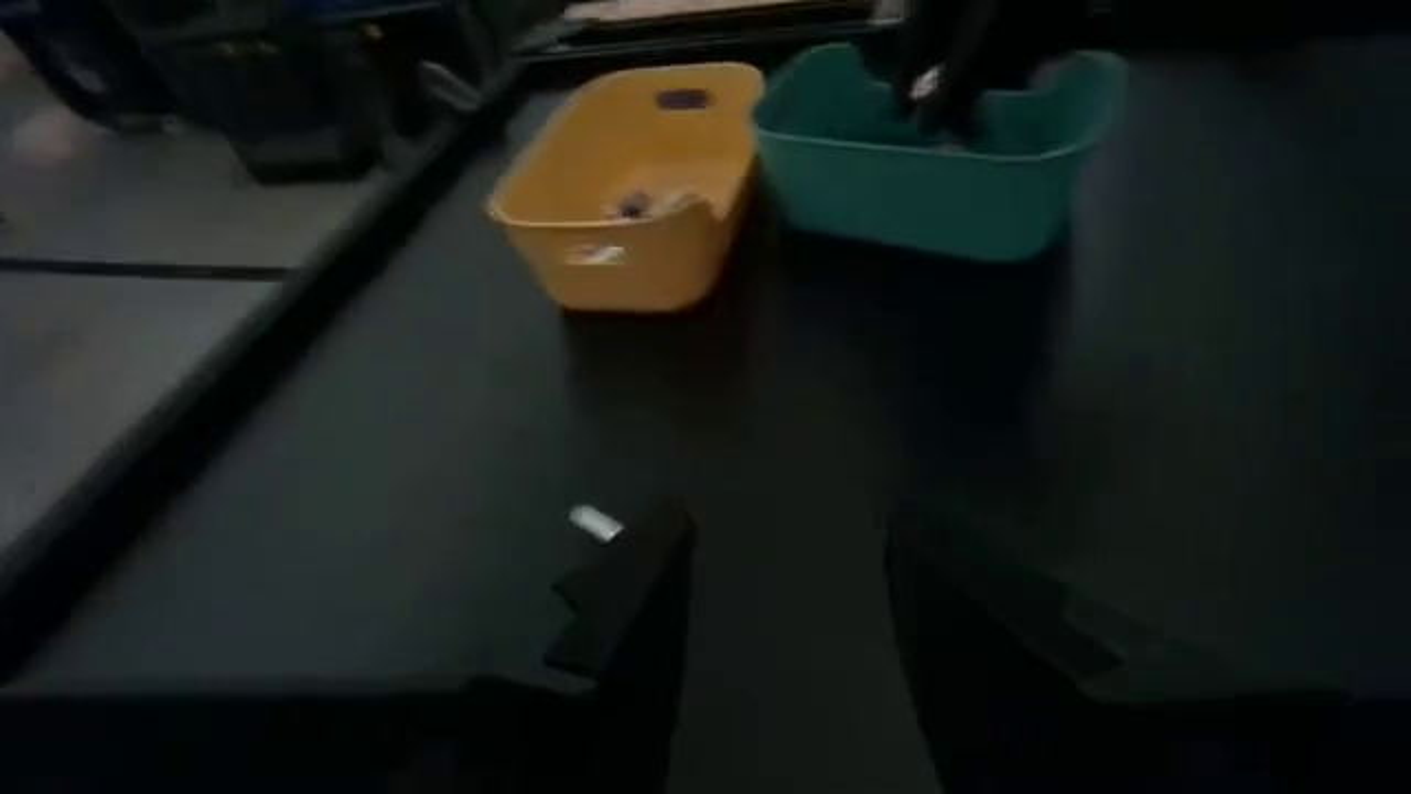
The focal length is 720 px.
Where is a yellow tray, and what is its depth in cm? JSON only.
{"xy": [649, 135], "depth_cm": 42.4}
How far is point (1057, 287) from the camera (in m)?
0.312
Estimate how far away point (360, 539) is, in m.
0.289
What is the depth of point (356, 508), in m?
0.301
